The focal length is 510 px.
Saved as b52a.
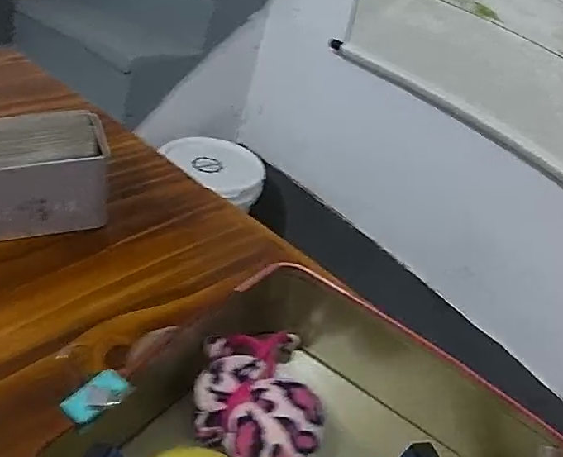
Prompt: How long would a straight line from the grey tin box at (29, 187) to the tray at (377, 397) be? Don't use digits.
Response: two hundred fifty-nine millimetres

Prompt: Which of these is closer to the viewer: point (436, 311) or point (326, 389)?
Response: point (326, 389)

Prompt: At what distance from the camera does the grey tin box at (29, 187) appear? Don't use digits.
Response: three hundred ten millimetres

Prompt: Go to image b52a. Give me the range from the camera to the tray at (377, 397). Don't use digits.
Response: two hundred seventy-nine millimetres

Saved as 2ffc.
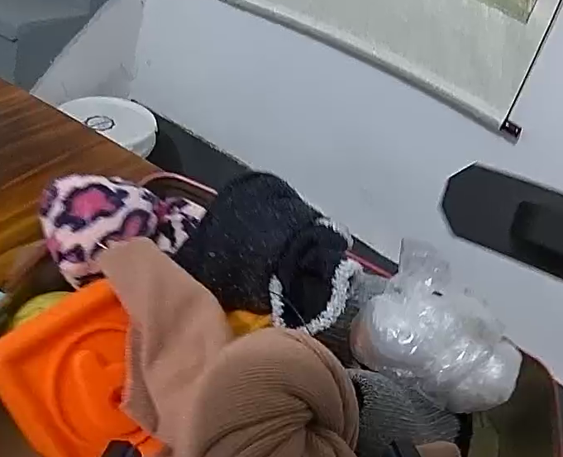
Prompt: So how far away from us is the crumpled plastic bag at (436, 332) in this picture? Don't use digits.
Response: one hundred seventy-eight millimetres

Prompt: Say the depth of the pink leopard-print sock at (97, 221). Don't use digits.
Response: one hundred eighty-three millimetres

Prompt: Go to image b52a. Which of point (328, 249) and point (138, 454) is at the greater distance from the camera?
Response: point (328, 249)

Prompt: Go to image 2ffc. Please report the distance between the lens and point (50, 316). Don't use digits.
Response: one hundred thirty-three millimetres

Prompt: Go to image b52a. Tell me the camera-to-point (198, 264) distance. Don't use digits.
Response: three hundred forty-seven millimetres

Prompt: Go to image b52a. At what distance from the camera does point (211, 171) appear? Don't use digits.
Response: one thousand three hundred twenty-two millimetres

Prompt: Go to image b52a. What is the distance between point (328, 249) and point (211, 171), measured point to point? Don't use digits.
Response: four hundred thirteen millimetres

